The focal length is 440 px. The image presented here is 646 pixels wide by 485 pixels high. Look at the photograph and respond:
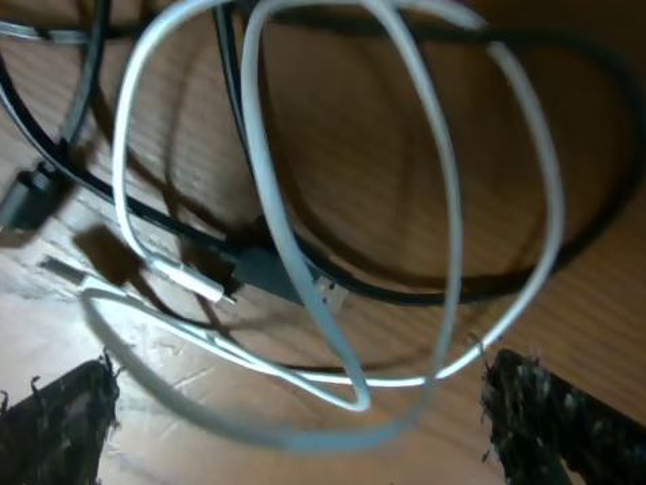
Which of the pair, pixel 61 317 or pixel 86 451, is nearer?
pixel 86 451

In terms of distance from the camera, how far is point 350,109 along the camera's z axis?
0.450ft

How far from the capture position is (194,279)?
5.80 inches

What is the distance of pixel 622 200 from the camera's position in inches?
6.12

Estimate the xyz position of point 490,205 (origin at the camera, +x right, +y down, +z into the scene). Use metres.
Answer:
(0.056, -0.012, 0.151)

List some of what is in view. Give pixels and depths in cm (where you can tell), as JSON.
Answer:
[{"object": "black plug", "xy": [22, 202], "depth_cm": 13.0}, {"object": "white cable", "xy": [263, 148]}]

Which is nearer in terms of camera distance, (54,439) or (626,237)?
(54,439)

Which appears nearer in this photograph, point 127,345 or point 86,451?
point 86,451

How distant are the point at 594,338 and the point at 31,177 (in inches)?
8.08

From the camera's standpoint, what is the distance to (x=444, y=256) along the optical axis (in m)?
0.155

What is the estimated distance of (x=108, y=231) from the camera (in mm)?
139

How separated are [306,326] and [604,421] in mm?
97

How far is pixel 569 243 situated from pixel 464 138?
55 millimetres

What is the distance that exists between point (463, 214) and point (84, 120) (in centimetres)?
12.6

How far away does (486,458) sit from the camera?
0.183m

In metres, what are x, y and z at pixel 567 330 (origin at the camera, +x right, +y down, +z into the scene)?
(0.090, 0.033, 0.169)

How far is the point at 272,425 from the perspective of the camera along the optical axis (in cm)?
16.7

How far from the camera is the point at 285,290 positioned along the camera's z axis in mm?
145
